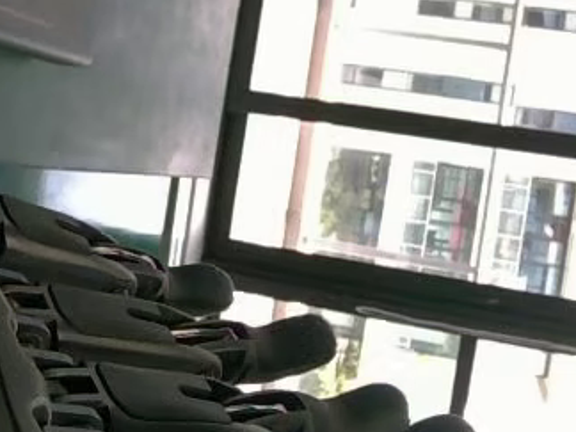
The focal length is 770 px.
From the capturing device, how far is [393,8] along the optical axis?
7.324 ft

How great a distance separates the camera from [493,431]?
7.192 feet

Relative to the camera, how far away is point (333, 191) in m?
2.303

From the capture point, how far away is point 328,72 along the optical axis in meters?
2.288

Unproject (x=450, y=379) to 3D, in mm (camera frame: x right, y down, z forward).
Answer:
(466, 463, 2209)

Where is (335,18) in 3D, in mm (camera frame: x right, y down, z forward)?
(144, -597, 2276)

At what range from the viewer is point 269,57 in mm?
2322

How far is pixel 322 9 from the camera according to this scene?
7.490 feet

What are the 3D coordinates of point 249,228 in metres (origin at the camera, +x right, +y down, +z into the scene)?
(-0.114, 0.035, 2.361)

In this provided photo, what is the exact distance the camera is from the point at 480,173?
2.191m

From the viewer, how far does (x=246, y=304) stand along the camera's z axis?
2340mm

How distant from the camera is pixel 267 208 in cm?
234.8
